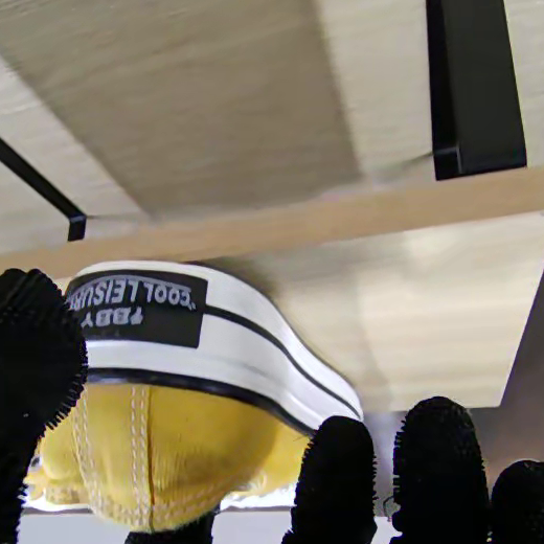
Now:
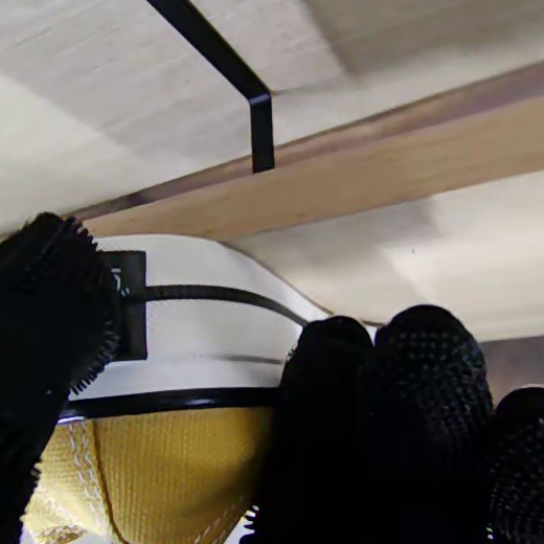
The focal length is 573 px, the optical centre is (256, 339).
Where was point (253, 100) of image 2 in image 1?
[72, 219]
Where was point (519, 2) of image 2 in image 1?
[253, 181]
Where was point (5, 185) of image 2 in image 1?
out of view
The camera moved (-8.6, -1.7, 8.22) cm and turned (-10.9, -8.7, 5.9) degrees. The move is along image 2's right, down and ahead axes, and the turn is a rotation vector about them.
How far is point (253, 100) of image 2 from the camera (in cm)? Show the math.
Same point in image 1: (72, 219)
Lens distortion: small
With the camera's turn undone = (72, 219) rotated by (10.9, 8.7, -5.9) degrees = (140, 122)
Parallax in x = 140 - 253 = -113 px
Pixels from centre = 140 - 256 = -116 px
Depth = (focal length * move right - pixels from centre * move ahead) / parallax = (573 * (-8.6) - (-116) * 8.22) / (-113) = (-4927.8 - (-953.52)) / (-113) = -3974.28 / (-113) = 35.2 cm
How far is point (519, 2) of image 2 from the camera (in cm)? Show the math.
Same point in image 1: (253, 181)
Lens distortion: small
With the camera's turn undone = (253, 181) rotated by (10.9, 8.7, -5.9) degrees = (320, 50)
Parallax in x = 320 - 519 = -199 px
Pixels from centre = 320 - 256 = 64 px
Depth = (focal length * move right - pixels from centre * move ahead) / parallax = (573 * (-8.6) - 64 * 8.22) / (-199) = (-4927.8 - 526.08) / (-199) = -5453.88 / (-199) = 27.4 cm
